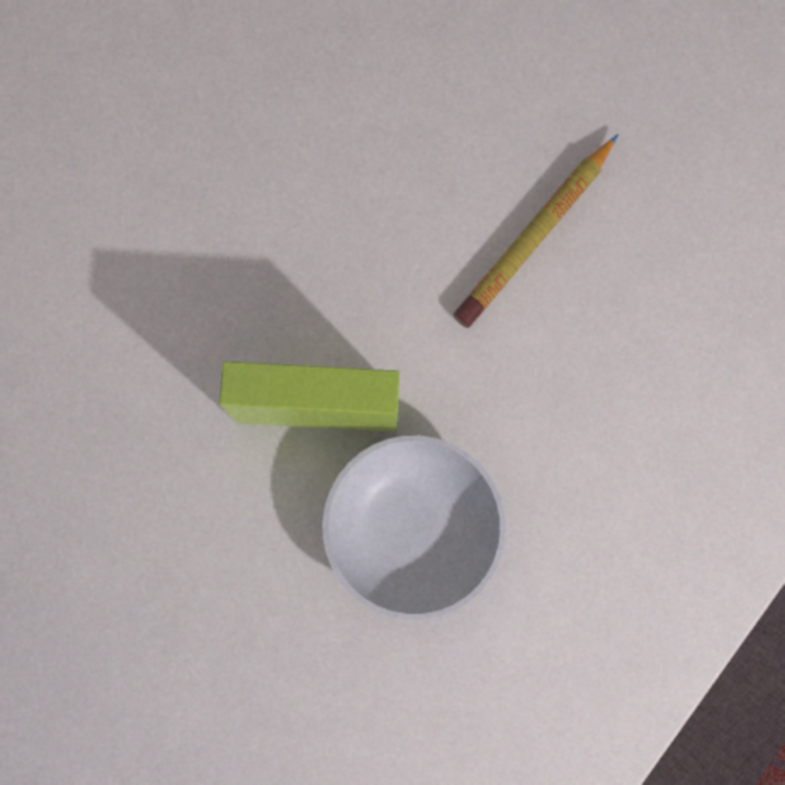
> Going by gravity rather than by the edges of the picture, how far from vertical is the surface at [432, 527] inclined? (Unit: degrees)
90
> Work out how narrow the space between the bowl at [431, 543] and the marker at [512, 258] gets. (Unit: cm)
7
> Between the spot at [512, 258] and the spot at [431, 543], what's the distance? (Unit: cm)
17
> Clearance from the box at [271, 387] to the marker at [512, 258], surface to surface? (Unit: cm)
5
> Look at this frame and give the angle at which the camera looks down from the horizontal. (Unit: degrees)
81
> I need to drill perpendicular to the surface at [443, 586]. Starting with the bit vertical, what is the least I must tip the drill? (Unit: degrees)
45
